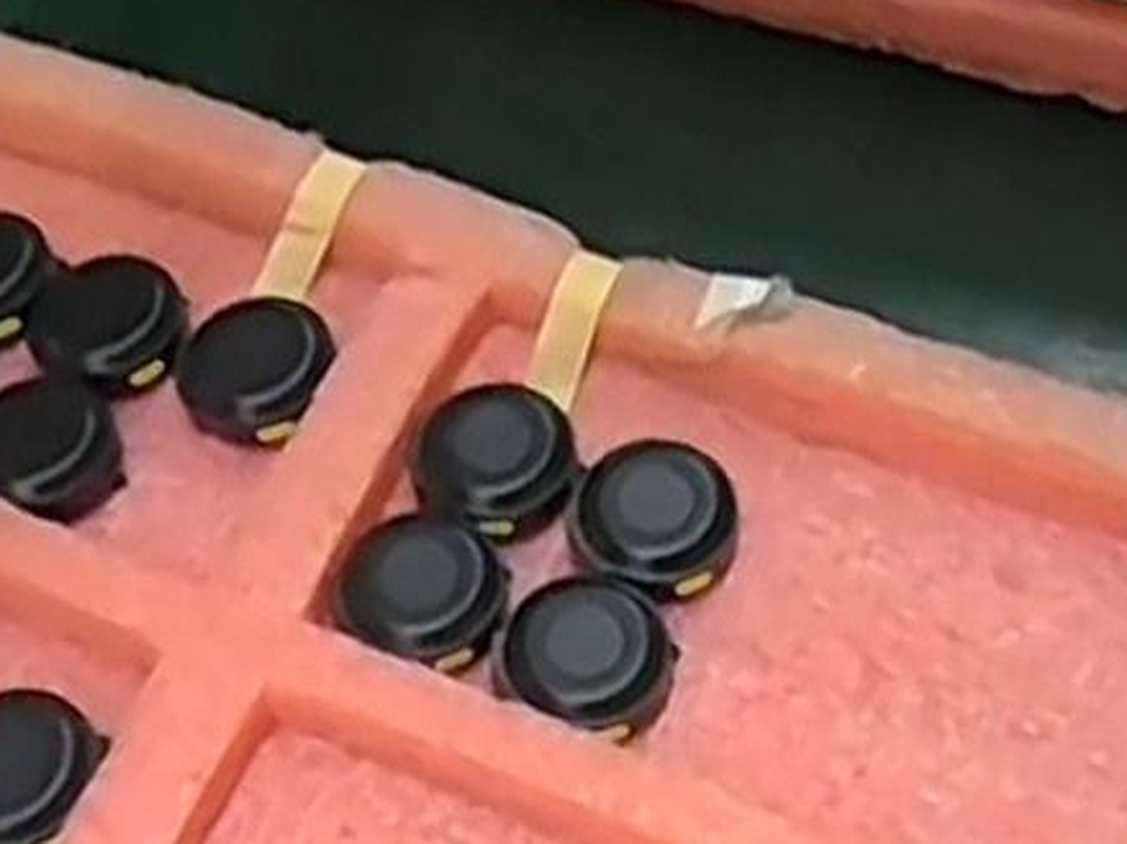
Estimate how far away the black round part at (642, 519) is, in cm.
36.8
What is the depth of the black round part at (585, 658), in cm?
35.1
